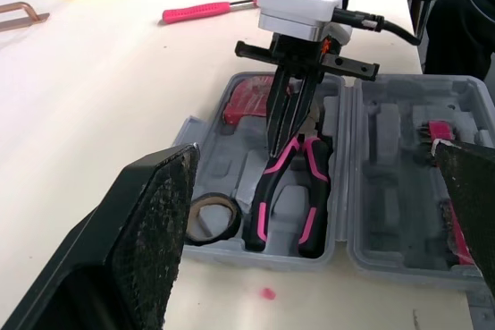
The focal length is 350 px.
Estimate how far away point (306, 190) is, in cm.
26.5
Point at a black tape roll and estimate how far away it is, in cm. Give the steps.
Position in the image: (213, 198)
Endpoints: (213, 192), (213, 241)
Size in pixels = 241 - 192 = 49 px
Real size ≈ 3.7 cm
Depth = focal length * real size / size in pixels = 350 * 3.7 / 49 = 26.4 cm
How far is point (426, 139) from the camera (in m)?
0.285
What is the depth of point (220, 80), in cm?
39.4
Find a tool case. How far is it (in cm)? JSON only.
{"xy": [388, 193], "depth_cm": 25.6}
